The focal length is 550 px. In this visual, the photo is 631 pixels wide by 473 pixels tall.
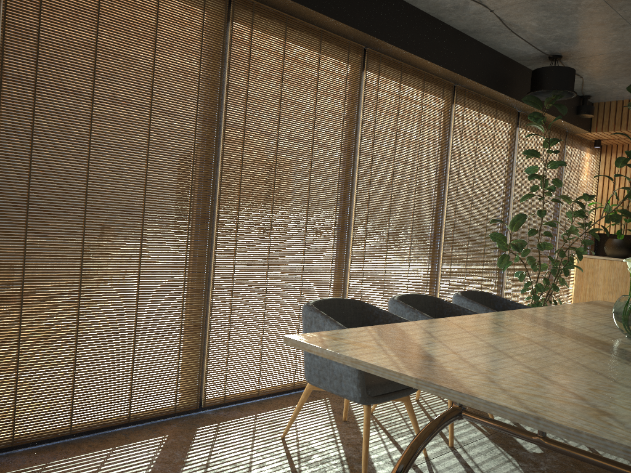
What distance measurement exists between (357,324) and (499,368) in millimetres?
1731

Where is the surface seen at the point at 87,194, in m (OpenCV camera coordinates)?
(-1.39, -0.25, 3.34)

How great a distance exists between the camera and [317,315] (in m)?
3.46

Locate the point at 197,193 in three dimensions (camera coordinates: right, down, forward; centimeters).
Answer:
(-83, -31, 386)

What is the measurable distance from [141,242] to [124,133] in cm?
71

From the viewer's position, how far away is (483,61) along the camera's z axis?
19.2 feet

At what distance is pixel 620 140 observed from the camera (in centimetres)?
829

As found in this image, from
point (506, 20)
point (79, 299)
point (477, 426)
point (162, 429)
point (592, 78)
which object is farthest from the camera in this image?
point (592, 78)

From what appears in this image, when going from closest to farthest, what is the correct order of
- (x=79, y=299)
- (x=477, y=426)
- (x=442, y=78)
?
1. (x=79, y=299)
2. (x=477, y=426)
3. (x=442, y=78)

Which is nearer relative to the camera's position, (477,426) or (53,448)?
(53,448)

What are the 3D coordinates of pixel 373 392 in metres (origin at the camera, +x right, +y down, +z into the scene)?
(0.34, 0.93, 3.26)

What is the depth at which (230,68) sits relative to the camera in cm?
397

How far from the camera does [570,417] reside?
1.67 m

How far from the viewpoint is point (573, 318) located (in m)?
3.83

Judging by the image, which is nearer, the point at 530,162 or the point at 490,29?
the point at 490,29

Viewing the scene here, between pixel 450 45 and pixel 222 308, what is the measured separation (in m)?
3.43

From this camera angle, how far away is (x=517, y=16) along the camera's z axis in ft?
16.5

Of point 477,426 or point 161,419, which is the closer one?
point 161,419

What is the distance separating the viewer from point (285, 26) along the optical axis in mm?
4301

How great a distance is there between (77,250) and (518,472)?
305 centimetres

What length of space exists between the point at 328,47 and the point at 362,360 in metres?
3.23

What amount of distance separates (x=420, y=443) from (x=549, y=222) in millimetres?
4869

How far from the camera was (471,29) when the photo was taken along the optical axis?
17.8 feet
